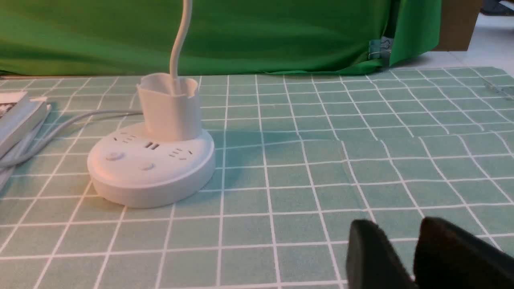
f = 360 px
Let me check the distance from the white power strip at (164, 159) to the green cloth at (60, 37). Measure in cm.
approx. 37.2 cm
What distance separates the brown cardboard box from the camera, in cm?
approx. 70.1 cm
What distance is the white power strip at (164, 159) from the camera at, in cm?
approx. 37.7 cm
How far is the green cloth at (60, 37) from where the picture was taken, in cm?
approx. 59.7 cm
